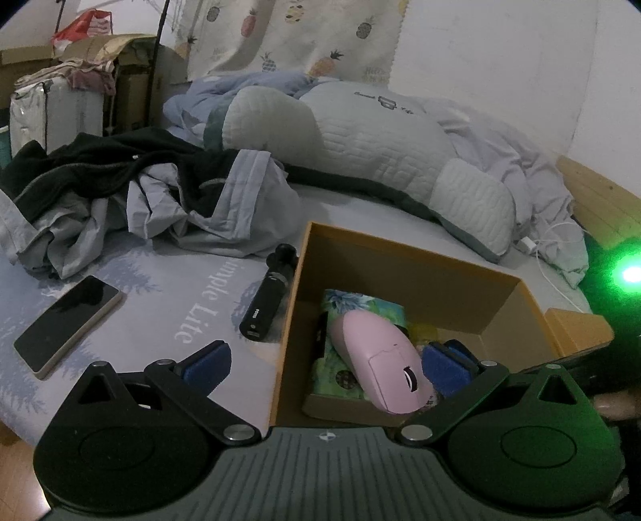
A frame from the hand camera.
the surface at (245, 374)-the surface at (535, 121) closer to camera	the surface at (245, 374)
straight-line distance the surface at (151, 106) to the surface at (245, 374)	1415 mm
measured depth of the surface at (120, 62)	776 mm
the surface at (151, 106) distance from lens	1060 mm
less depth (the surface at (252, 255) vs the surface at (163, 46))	the surface at (252, 255)
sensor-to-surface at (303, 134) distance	565 mm
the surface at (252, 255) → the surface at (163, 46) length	1382 mm
